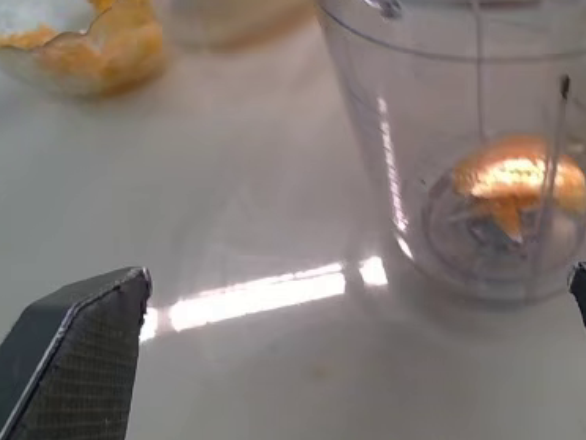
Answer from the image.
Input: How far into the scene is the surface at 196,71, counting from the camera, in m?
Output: About 0.436 m
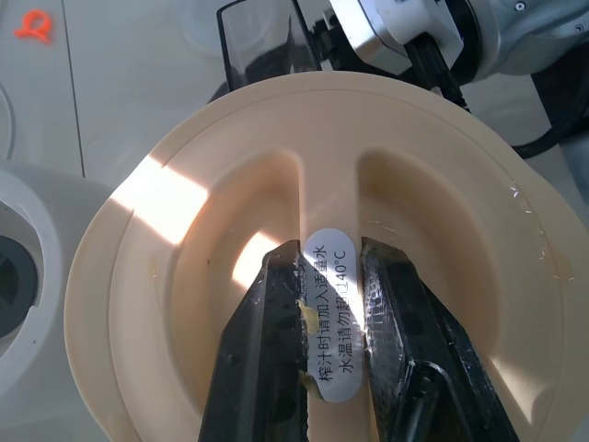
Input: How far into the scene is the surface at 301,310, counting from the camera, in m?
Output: About 0.071 m
